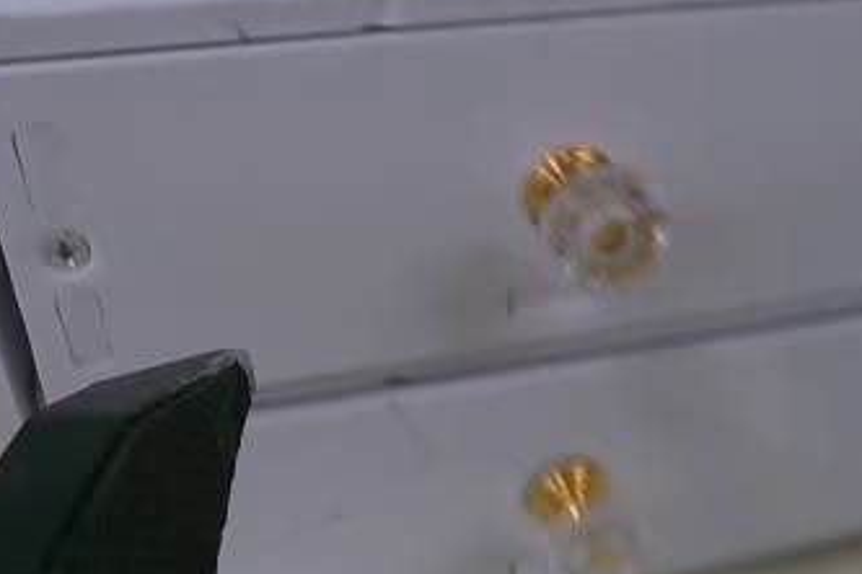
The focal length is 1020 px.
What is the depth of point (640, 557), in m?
0.19
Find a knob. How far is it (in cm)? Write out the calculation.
Location: (601, 218)
Edges: (558, 149), (640, 277)
Apparent size = sqrt((640 - 558)**2 + (277 - 149)**2) = 152 px
Real size ~ 2.2 cm
Depth = focal length * real size / apparent size = 1020 * 2.2 / 152 = 14.8 cm
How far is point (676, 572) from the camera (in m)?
0.20
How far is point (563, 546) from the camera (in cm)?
18.2
